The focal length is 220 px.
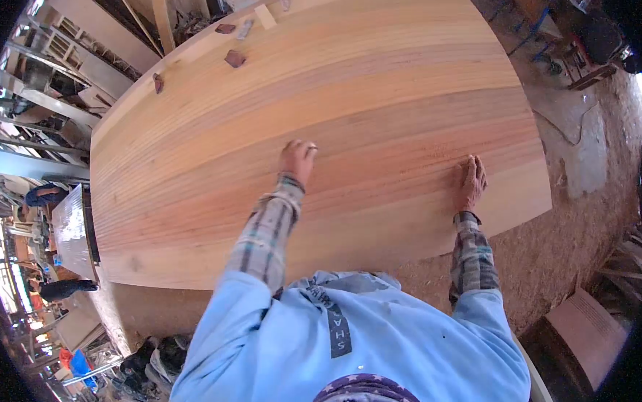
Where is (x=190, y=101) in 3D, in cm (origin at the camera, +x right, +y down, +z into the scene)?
(-49.8, -37.4, 68.2)

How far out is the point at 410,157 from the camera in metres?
0.546

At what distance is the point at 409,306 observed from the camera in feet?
0.938

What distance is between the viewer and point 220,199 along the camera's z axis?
0.680m

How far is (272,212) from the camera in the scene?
16.99 inches

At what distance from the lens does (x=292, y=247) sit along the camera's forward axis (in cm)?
64.3

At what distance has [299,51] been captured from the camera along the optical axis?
592 mm

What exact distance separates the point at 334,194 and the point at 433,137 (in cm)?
31.3

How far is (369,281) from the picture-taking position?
0.400m

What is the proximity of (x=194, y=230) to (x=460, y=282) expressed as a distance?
0.819m

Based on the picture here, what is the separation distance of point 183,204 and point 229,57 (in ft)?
1.866

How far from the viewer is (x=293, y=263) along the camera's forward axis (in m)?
0.652

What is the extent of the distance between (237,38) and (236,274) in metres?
0.812

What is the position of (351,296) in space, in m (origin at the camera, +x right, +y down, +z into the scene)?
(0.047, 0.147, 0.318)

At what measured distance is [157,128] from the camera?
717 millimetres

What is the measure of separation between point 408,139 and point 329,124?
0.215 m

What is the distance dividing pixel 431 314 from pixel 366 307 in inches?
3.80

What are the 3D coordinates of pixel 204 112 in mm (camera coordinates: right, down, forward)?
(-415, -309, 669)
